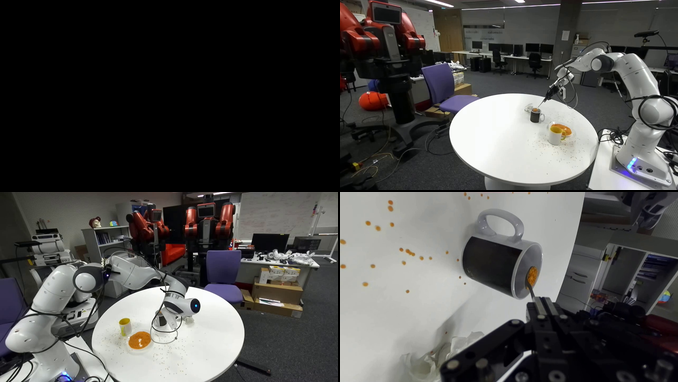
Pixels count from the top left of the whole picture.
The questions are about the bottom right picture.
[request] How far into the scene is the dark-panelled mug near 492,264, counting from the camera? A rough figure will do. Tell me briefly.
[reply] Looks like 25 centimetres.
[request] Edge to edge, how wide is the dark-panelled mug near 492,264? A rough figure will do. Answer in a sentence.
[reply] I'd say 12 centimetres.
